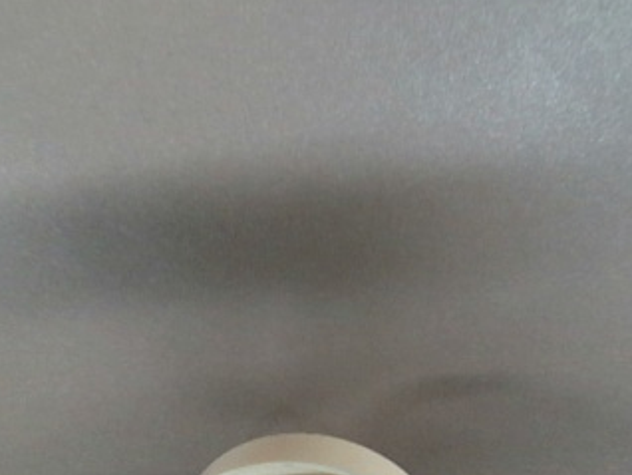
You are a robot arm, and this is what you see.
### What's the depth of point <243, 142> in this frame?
It's roughly 7.3 inches from the lens.

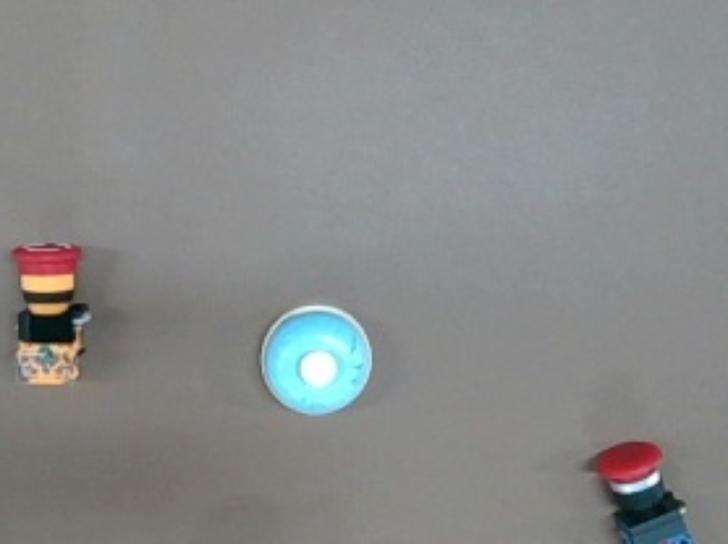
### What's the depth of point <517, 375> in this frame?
It's roughly 24.0 inches from the lens.

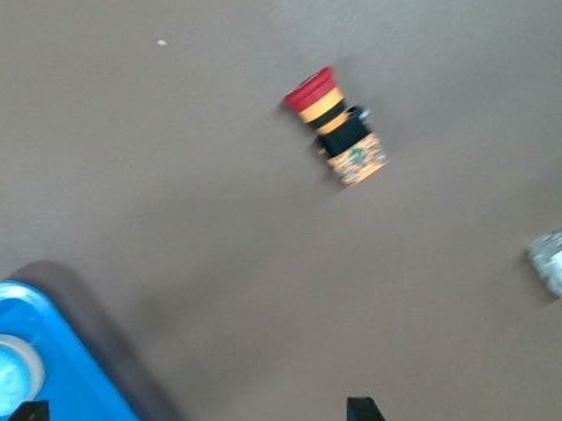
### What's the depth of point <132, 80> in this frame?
It's roughly 14.4 inches from the lens.

